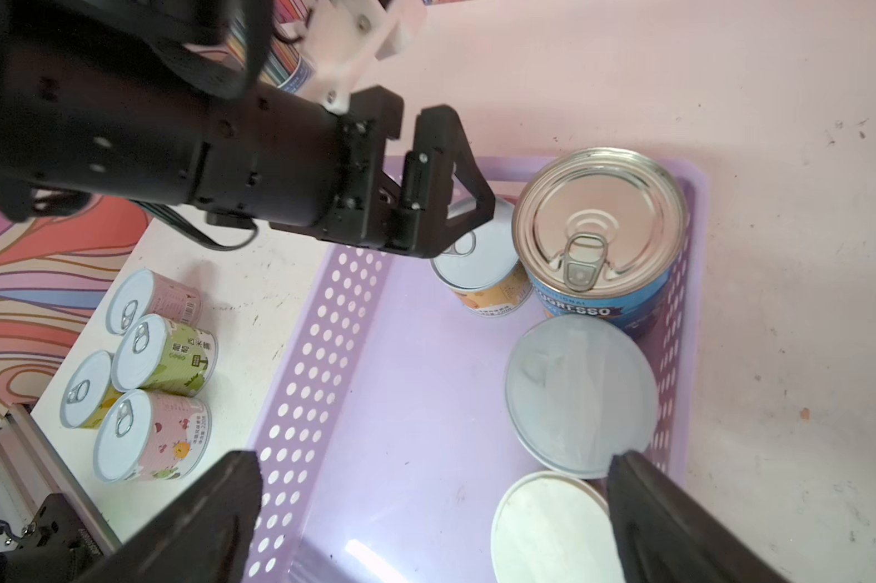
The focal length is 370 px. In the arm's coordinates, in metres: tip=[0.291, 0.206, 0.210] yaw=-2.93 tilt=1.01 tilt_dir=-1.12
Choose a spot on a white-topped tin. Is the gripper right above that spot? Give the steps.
White-topped tin: at (550, 529)
Going straight down, the gripper lands at: (526, 479)
Gap right in the image ≈ 0.010 m
Gap up in the image ≈ -0.021 m
Image right, in the arm's axes = (cos(yaw), sin(yaw)) = (cos(-2.93), sin(-2.93)) = (-0.978, -0.210)
Image up, in the arm's axes = (-sin(yaw), cos(yaw)) = (0.210, -0.978)
Move = gap right × image right + gap up × image up = 0.010 × (-0.978, -0.210) + (-0.021) × (0.210, -0.978) = (-0.014, 0.018) m
Target = tip + move = (0.291, 0.206) + (-0.014, 0.018) = (0.277, 0.224) m
Length of the move = √((-0.014)² + 0.018²) = 0.023 m
Lined up (within 0.02 m)? 0.023 ≥ 0.02, so no
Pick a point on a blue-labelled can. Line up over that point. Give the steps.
Blue-labelled can: at (599, 228)
Going straight down, the gripper lands at: (526, 479)
Gap right in the image ≈ 0.058 m
Gap up in the image ≈ 0.111 m
Image right, in the arm's axes = (cos(yaw), sin(yaw)) = (cos(-2.93), sin(-2.93)) = (-0.978, -0.210)
Image up, in the arm's axes = (-sin(yaw), cos(yaw)) = (0.210, -0.978)
Move = gap right × image right + gap up × image up = 0.058 × (-0.978, -0.210) + 0.111 × (0.210, -0.978) = (-0.033, -0.121) m
Target = tip + move = (0.291, 0.206) + (-0.033, -0.121) = (0.258, 0.085) m
Length of the move = √((-0.033)² + (-0.121)²) = 0.125 m
Already lined up (within 0.02 m)? 0.125 ≥ 0.02, so no
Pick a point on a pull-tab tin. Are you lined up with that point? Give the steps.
Pull-tab tin: at (478, 270)
Going straight down, the gripper lands at: (526, 479)
Gap right in the image ≈ -0.023 m
Gap up in the image ≈ 0.126 m
Image right, in the arm's axes = (cos(yaw), sin(yaw)) = (cos(-2.93), sin(-2.93)) = (-0.978, -0.210)
Image up, in the arm's axes = (-sin(yaw), cos(yaw)) = (0.210, -0.978)
Move = gap right × image right + gap up × image up = -0.023 × (-0.978, -0.210) + 0.126 × (0.210, -0.978) = (0.049, -0.118) m
Target = tip + move = (0.291, 0.206) + (0.049, -0.118) = (0.340, 0.088) m
Length of the move = √(0.049² + (-0.118)²) = 0.128 m
Lined up (within 0.02 m)? 0.128 ≥ 0.02, so no
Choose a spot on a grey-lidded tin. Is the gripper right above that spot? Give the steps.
Grey-lidded tin: at (580, 397)
Going straight down, the gripper lands at: (526, 479)
Gap right in the image ≈ 0.034 m
Gap up in the image ≈ 0.035 m
Image right, in the arm's axes = (cos(yaw), sin(yaw)) = (cos(-2.93), sin(-2.93)) = (-0.978, -0.210)
Image up, in the arm's axes = (-sin(yaw), cos(yaw)) = (0.210, -0.978)
Move = gap right × image right + gap up × image up = 0.034 × (-0.978, -0.210) + 0.035 × (0.210, -0.978) = (-0.026, -0.041) m
Target = tip + move = (0.291, 0.206) + (-0.026, -0.041) = (0.265, 0.165) m
Length of the move = √((-0.026)² + (-0.041)²) = 0.049 m
Lined up (within 0.02 m)? 0.049 ≥ 0.02, so no
